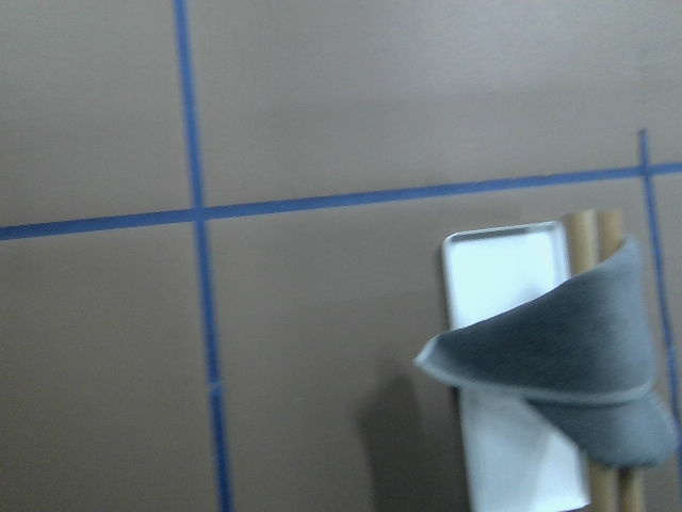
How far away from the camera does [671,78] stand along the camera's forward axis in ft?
1.54

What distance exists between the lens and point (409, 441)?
40.9 centimetres

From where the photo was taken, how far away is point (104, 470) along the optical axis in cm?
37.0

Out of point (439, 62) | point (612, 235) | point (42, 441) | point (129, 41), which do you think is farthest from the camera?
point (439, 62)

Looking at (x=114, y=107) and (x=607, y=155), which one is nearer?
(x=114, y=107)

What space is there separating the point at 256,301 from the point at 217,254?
0.157 ft

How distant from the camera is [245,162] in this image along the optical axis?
1.316 feet

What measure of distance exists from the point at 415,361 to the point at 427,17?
0.30 meters

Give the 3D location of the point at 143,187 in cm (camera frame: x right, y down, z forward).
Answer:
(-15.5, -5.6, 38.7)

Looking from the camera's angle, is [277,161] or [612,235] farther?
[277,161]

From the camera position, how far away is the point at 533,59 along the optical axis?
44.7cm

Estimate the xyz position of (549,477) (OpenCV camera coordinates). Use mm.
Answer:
(178, 188, 425)

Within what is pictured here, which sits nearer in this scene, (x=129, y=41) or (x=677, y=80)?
(x=129, y=41)

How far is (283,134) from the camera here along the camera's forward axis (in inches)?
16.04

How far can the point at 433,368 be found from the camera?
35.8 cm

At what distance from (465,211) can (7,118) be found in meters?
0.37

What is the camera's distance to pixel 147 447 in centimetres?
37.6

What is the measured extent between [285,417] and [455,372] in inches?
5.49

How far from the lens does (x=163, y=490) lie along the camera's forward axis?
376mm

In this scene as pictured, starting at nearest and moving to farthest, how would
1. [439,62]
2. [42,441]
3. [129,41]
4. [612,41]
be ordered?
[42,441]
[129,41]
[439,62]
[612,41]

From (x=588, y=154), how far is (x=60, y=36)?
0.46 m

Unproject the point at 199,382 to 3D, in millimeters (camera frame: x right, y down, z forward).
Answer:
(-110, 96, 385)

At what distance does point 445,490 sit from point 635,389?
17.8cm
